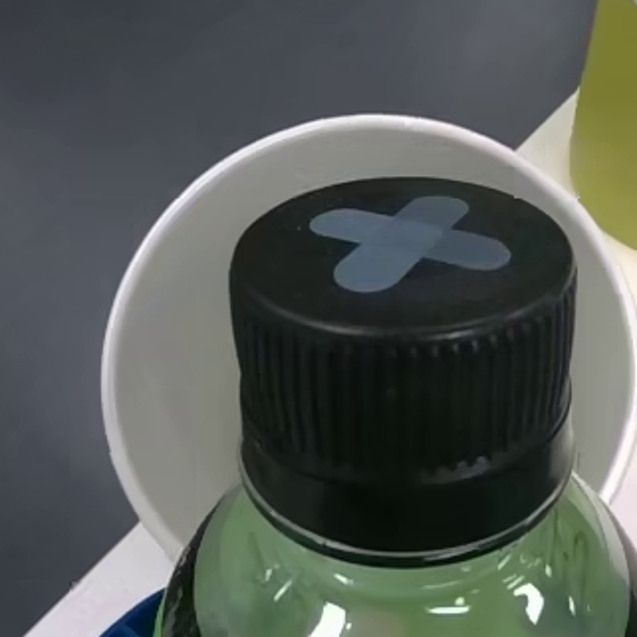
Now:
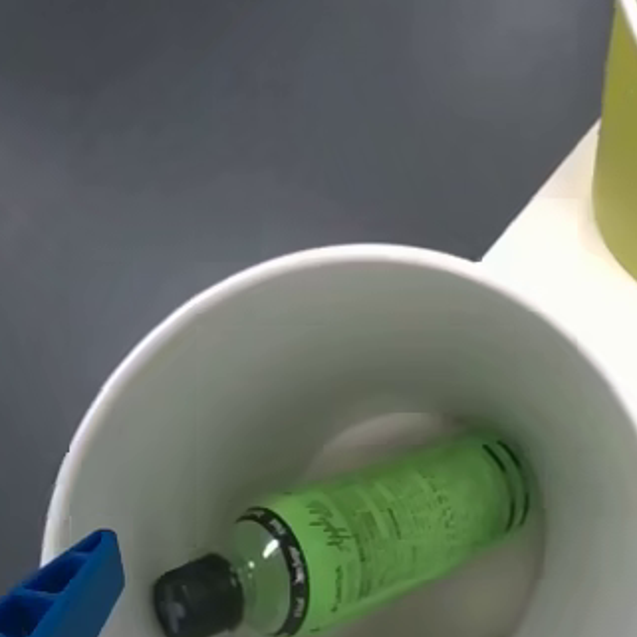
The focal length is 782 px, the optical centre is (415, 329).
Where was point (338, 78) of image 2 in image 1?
[327, 69]
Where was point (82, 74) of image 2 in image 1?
[77, 42]
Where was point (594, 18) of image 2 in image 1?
[573, 38]
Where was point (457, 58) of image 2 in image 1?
[442, 62]
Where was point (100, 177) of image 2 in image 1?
[86, 142]
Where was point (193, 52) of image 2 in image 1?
[189, 32]
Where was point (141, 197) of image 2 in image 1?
[126, 165]
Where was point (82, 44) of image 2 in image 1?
[79, 13]
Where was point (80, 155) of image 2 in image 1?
[68, 119]
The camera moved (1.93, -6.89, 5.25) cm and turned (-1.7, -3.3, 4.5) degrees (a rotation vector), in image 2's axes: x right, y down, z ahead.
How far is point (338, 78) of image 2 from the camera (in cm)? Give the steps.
Same point in image 1: (327, 69)
Lens distortion: small
Without the rotation = (327, 69) rotated by (1.7, 3.3, -4.5) degrees = (351, 51)
Shift in y = 51 − 78 = -27 px
Pixels from centre = 51 − 329 = -278 px
Depth = (focal length × move down − pixels from centre × move ahead) ÷ shift = (782 × (-6.89) − (-278) × 5.25) ÷ (-27) = (-5387.98 − (-1459.5)) ÷ (-27) = -3928.48 ÷ (-27) = 145.5 cm
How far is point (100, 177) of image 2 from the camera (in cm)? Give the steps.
Same point in image 1: (86, 142)
Lens distortion: small
Without the rotation = (86, 142) rotated by (1.7, 3.3, -4.5) degrees = (121, 146)
Shift in y = 146 − 177 = -31 px
Pixels from centre = 146 − 329 = -183 px
Depth = (focal length × move down − pixels from centre × move ahead) ÷ shift = (782 × (-6.89) − (-183) × 5.25) ÷ (-31) = (-5387.98 − (-960.75)) ÷ (-31) = -4427.23 ÷ (-31) = 142.8 cm
